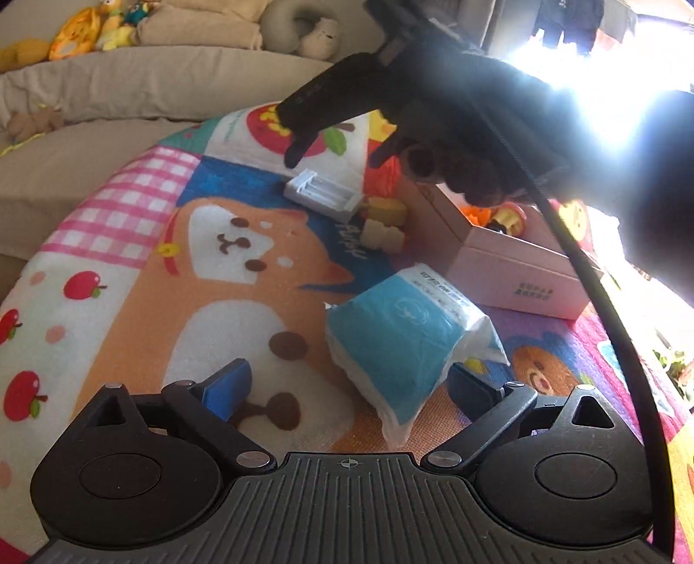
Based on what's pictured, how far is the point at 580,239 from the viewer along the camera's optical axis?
57.5 cm

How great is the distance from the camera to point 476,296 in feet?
0.86

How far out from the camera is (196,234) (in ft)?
0.79

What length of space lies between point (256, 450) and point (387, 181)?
0.39 metres

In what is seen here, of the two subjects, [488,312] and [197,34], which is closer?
[488,312]

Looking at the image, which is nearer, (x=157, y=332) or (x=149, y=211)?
(x=157, y=332)

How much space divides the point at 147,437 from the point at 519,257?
0.27 meters

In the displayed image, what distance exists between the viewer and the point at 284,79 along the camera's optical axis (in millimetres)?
876

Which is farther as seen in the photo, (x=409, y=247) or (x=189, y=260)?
(x=409, y=247)

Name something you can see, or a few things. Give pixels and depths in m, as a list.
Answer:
- grey neck pillow (295, 21): 0.846 m

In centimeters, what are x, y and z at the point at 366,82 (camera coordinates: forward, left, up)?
(19.4, -1.3, 14.3)

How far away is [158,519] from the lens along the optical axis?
0.128ft

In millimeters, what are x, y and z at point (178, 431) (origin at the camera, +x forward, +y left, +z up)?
(74, 47, -40)

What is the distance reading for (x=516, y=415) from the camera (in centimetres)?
7.4

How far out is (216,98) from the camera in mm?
851

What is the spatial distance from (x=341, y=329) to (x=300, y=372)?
0.03 m

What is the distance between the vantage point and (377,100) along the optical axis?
204 millimetres

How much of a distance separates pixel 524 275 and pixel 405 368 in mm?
178
